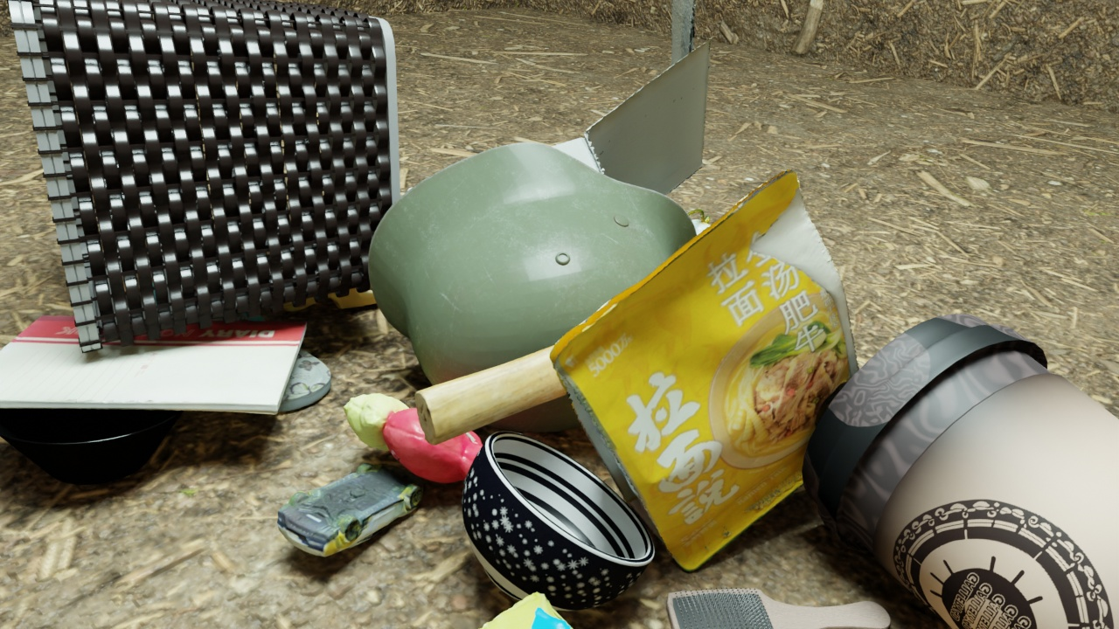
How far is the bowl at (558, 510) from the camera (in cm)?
48.2
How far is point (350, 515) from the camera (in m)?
0.51
